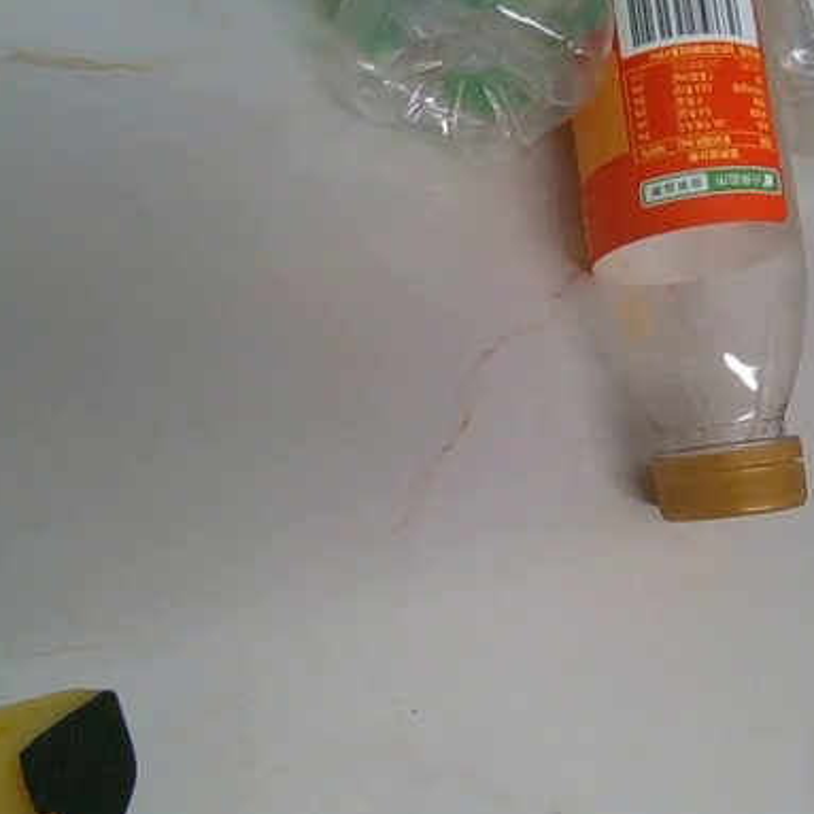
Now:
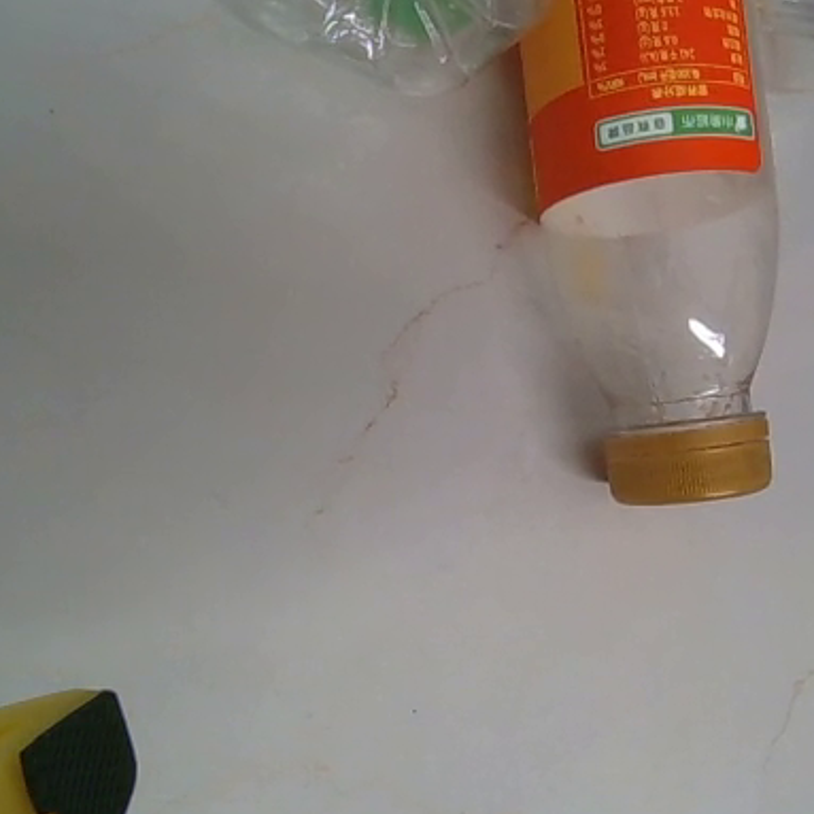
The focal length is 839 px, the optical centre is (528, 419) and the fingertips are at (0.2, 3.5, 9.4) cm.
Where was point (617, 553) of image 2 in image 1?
[668, 569]
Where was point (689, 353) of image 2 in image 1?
[728, 384]
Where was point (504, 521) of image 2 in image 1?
[565, 536]
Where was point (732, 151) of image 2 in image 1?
[761, 205]
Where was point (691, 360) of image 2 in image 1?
[730, 390]
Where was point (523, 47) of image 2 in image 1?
[575, 123]
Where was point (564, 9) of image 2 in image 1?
[612, 89]
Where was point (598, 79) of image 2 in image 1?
[642, 147]
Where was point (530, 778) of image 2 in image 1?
[591, 773]
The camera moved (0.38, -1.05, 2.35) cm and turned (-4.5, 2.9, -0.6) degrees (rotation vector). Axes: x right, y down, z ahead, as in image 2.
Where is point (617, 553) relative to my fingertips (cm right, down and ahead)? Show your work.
In image 1: (668, 569)
Lens distortion: small
Corrected for the turn = (668, 569) rotated by (4.5, -2.9, 0.6) degrees = (622, 502)
Shift in y = 502 - 553 = -51 px
Pixels from centre = 502 - 419 = 83 px
Depth = (focal length · move down - pixels from centre · move ahead) / shift = (839 · (-1.05) - 83 · 2.35) / (-51) = (-880.95 - 195.05) / (-51) = -1076 / (-51) = 21.1 cm
Right of the camera = (x - centre x) · depth / focal length = (617 - 528) · 21.1 / 839 = 2.2 cm
Down from the camera = (y - centre y) · depth / focal length = (553 - 419) · 21.1 / 839 = 3.4 cm
Offset = (right, down, depth) - fingertips = (2.2, 3.4, 21.1) - (0.2, 3.5, 9.4) = (2.0, -0.1, 11.7) cm
Is that point where the fingertips would close? no
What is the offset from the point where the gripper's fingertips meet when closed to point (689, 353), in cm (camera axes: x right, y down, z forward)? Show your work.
In image 1: (728, 384)
Lens distortion: small
Corrected for the turn = (728, 384) rotated by (4.5, -2.9, 0.6) degrees = (685, 320)
Shift in y = 320 - 353 = -33 px
Pixels from centre = 320 - 419 = -99 px
Depth = (focal length · move down - pixels from centre · move ahead) / shift = (839 · (-1.05) - (-99) · 2.35) / (-33) = (-880.95 - (-232.65)) / (-33) = -648.3 / (-33) = 19.6 cm
Right of the camera = (x - centre x) · depth / focal length = (689 - 528) · 19.6 / 839 = 3.8 cm
Down from the camera = (y - centre y) · depth / focal length = (353 - 419) · 19.6 / 839 = -1.5 cm
Offset = (right, down, depth) - fingertips = (3.8, -1.5, 19.6) - (0.2, 3.5, 9.4) = (3.6, -5.0, 10.2) cm
Is that point where the fingertips would close? no
